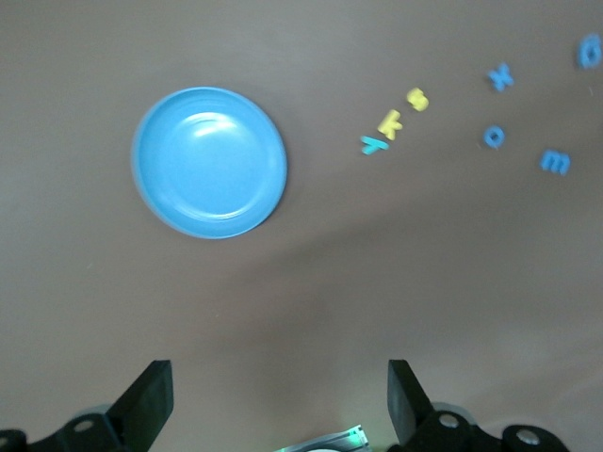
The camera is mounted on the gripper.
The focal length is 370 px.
Along the tool axis, the blue plate located at (210, 159) sits beyond the tool tip by 34 centimeters.
Getting the TCP in line with the blue plate located at (210, 159) takes 12 centimeters to the left and 13 centimeters up.
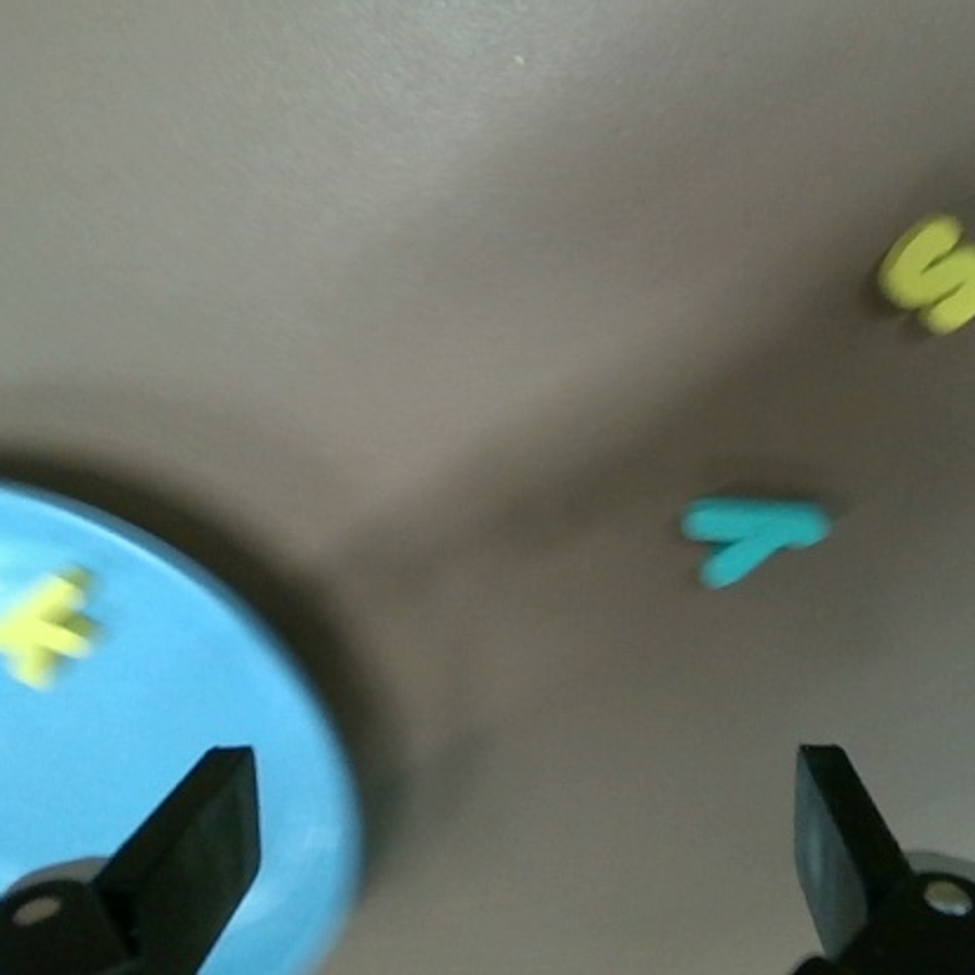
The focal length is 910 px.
Along the tool axis, the blue plate located at (34, 663) sits beyond the tool tip by 8 centimeters.
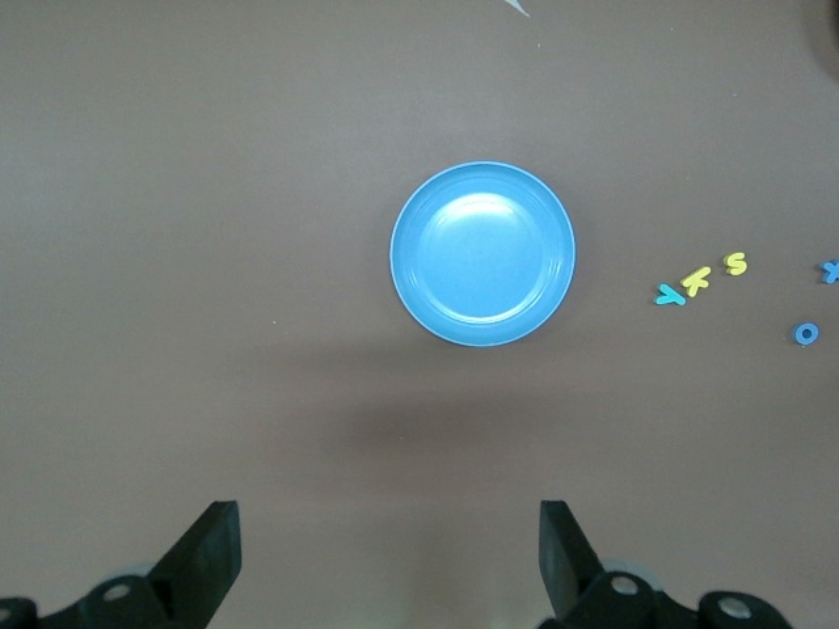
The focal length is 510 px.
Along the tool axis, the blue plate located at (481, 243) sits beyond the tool tip by 41 centimeters.
